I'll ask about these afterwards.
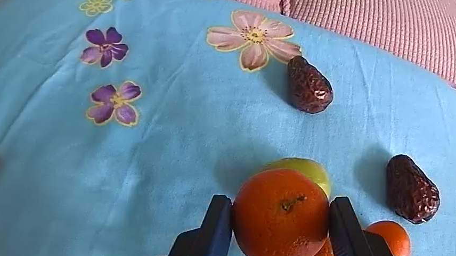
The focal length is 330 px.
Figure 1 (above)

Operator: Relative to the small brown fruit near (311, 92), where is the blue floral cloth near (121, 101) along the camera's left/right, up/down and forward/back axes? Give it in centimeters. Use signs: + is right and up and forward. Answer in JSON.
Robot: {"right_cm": -14, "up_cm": -1, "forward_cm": -3}
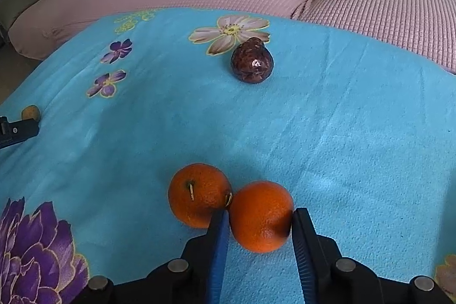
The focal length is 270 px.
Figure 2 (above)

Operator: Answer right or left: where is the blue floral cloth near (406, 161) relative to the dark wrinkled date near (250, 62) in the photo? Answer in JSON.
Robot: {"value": "right"}
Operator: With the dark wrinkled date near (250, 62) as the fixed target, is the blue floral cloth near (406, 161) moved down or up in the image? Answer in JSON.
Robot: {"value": "up"}
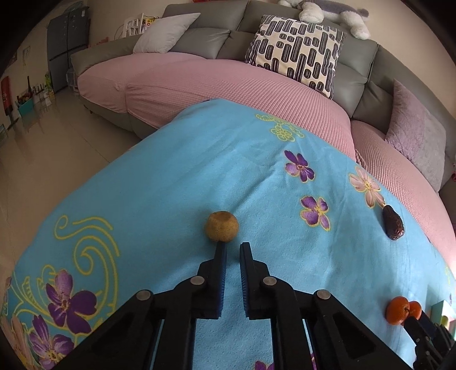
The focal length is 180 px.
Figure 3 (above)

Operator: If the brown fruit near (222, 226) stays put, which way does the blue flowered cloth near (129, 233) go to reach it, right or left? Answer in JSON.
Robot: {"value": "right"}
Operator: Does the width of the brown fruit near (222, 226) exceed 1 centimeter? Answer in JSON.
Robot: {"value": true}
